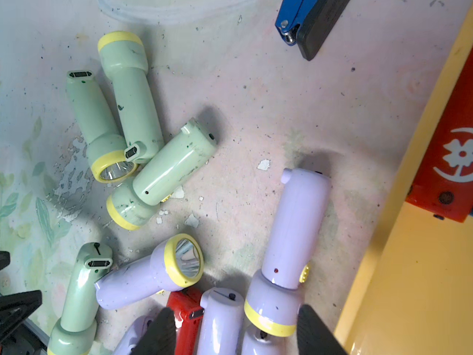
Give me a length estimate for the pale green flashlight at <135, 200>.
12.3 centimetres
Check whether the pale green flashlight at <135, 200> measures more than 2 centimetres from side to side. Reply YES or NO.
YES
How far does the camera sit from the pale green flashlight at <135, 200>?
23.9 centimetres
